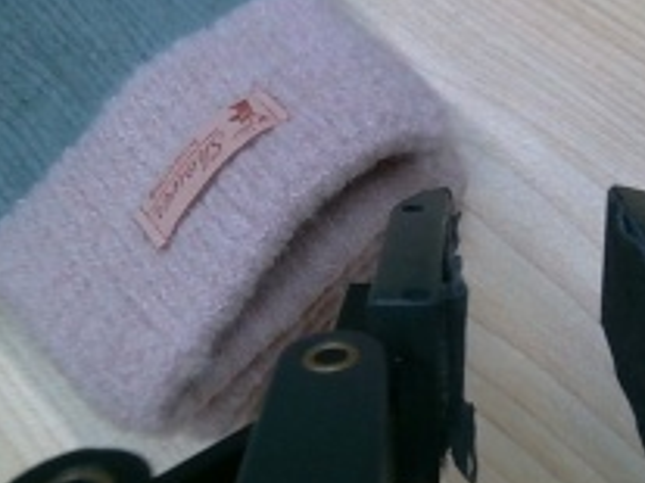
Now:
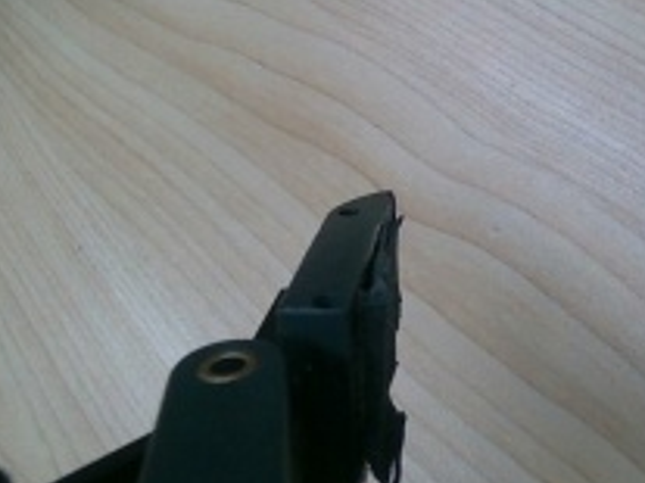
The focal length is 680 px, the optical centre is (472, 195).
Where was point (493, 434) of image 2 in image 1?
hidden
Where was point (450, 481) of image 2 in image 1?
hidden
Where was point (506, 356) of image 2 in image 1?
hidden
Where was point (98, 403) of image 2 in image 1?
out of view
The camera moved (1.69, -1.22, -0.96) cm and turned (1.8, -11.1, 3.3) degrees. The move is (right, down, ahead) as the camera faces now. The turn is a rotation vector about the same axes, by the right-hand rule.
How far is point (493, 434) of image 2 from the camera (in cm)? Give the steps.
In image 1: hidden, so can't triangulate
Estimated depth ~ 14.9 cm
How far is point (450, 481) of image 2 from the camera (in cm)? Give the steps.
In image 1: hidden, so can't triangulate
Estimated depth ~ 14.7 cm
